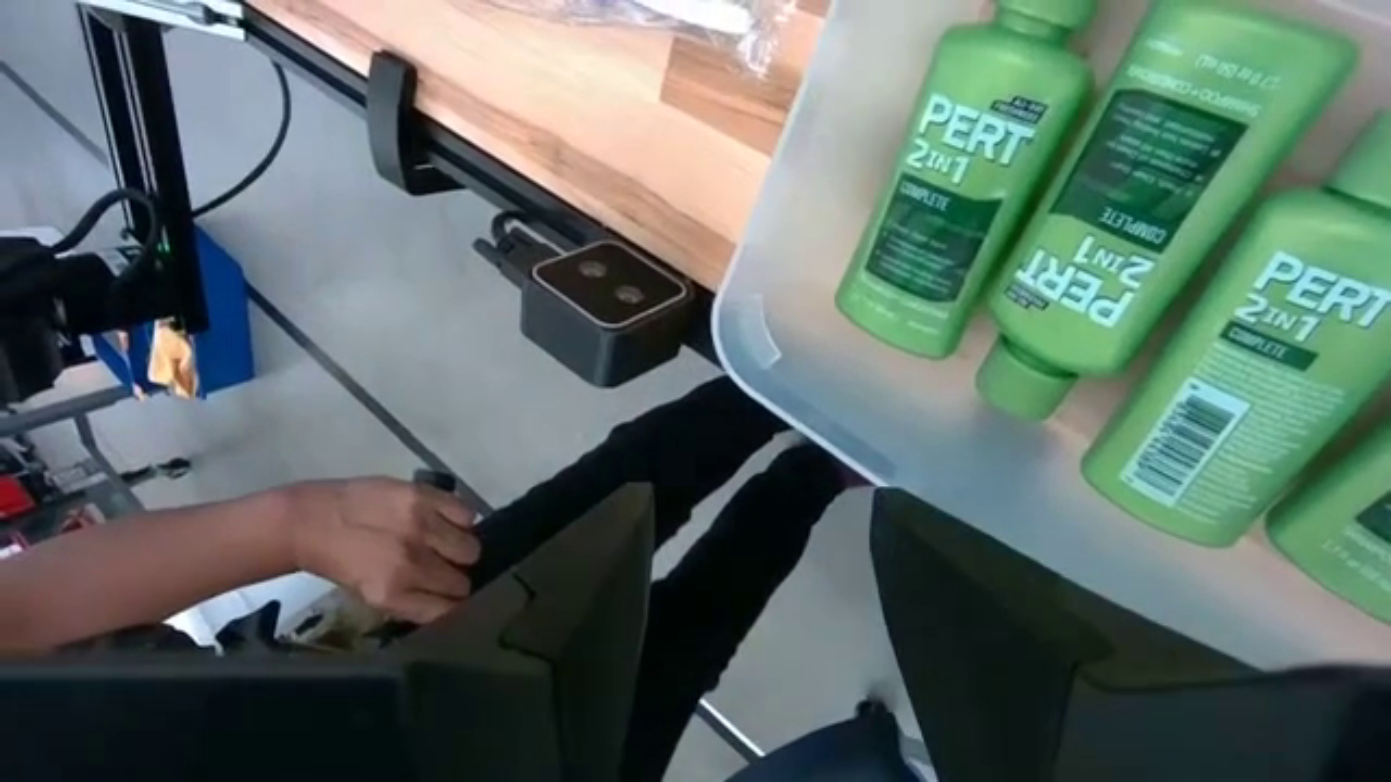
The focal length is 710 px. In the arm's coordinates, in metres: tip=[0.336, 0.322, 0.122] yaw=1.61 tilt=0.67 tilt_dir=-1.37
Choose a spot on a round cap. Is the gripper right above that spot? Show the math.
Round cap: pixel (1022, 387)
Going straight down, the gripper lands at: (987, 324)
Offset right in the image ≈ 0.012 m
Offset up in the image ≈ -0.014 m
Image right, in the arm's axes = (cos(yaw), sin(yaw)) = (cos(1.61), sin(1.61)) = (-0.039, 0.999)
Image up, in the arm's axes = (-sin(yaw), cos(yaw)) = (-0.999, -0.039)
Move = offset right × image right + offset up × image up = 0.012 × (-0.039, 0.999) + (-0.014) × (-0.999, -0.039) = (0.014, 0.013) m
Goal = tip + move = (0.336, 0.322) + (0.014, 0.013) = (0.350, 0.335) m
Length of the move = √(0.014² + 0.013²) = 0.019 m
Lined up (within 0.02 m)? 0.019 < 0.02, so yes
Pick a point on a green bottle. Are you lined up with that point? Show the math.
Green bottle: pixel (1272, 366)
Going straight down, the gripper lands at: (987, 324)
Offset right in the image ≈ 0.059 m
Offset up in the image ≈ 0.006 m (as if seen from straight overhead; perspective puts the point's pixel below the landing spot)
Image right, in the arm's axes = (cos(yaw), sin(yaw)) = (cos(1.61), sin(1.61)) = (-0.039, 0.999)
Image up, in the arm's axes = (-sin(yaw), cos(yaw)) = (-0.999, -0.039)
Move = offset right × image right + offset up × image up = 0.059 × (-0.039, 0.999) + 0.006 × (-0.999, -0.039) = (-0.008, 0.059) m
Goal = tip + move = (0.336, 0.322) + (-0.008, 0.059) = (0.328, 0.381) m
Length of the move = √((-0.008)² + 0.059²) = 0.060 m
Lined up (within 0.02 m)? 0.060 ≥ 0.02, so no
